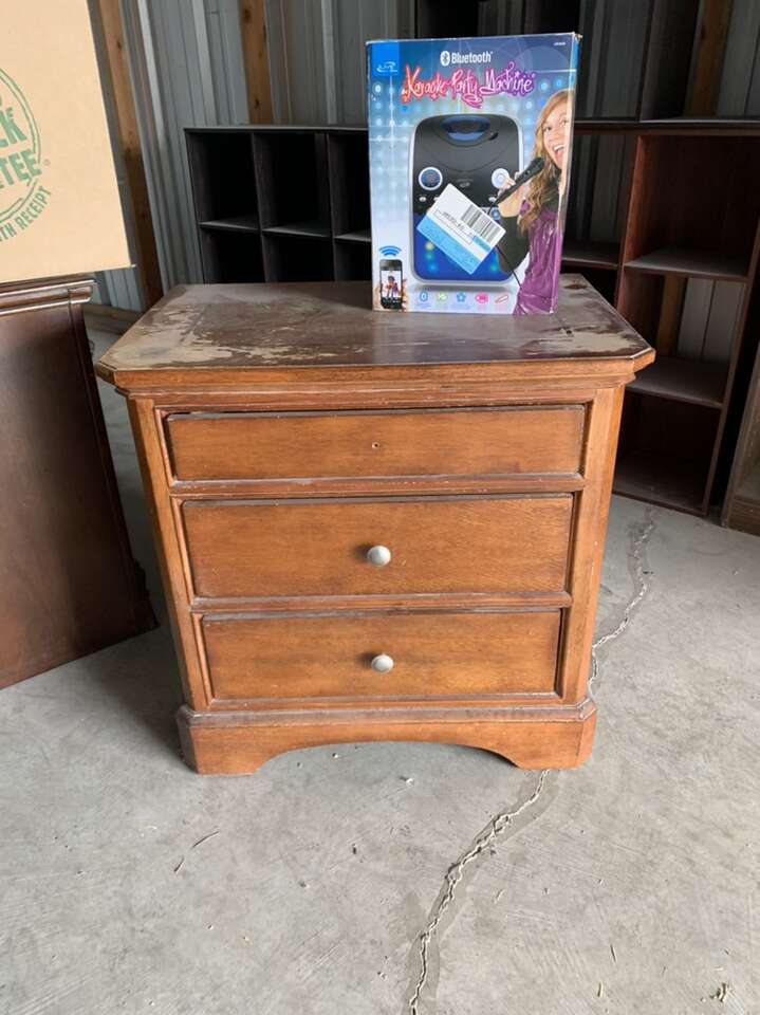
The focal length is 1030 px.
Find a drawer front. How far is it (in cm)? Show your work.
Location: (375, 444)
Edge pixels: (169, 447), (581, 438)
Apparent size = √((581 − 169)² + (447 − 438)²) = 412 px
Actual size ≈ 53.1 cm
Distance = focal length × actual size ÷ apparent size = 1030 × 53.1 ÷ 412 = 132.8 cm
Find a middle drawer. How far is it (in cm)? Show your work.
Location: (386, 529)
Edge pixels: (189, 551), (567, 541)
Apparent size = √((567 − 189)² + (551 − 541)²) = 378 px
Actual size ≈ 51.4 cm
Distance = focal length × actual size ÷ apparent size = 1030 × 51.4 ÷ 378 = 140.1 cm
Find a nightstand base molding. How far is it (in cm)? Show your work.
Location: (389, 723)
Edge pixels: (180, 736), (592, 730)
Apparent size = √((592 − 180)² + (736 − 730)²) = 412 px
Actual size ≈ 61.6 cm
Distance = focal length × actual size ÷ apparent size = 1030 × 61.6 ÷ 412 = 154.0 cm
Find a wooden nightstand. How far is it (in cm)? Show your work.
Location: (377, 517)
Edge pixels: (119, 344), (589, 657)
Apparent size = √((589 − 119)² + (657 − 344)²) = 565 px
Actual size ≈ 76.3 cm
Distance = focal length × actual size ÷ apparent size = 1030 × 76.3 ÷ 565 = 139.1 cm
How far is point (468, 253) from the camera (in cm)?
138.3
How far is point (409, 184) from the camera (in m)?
1.377
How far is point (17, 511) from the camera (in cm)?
166.3
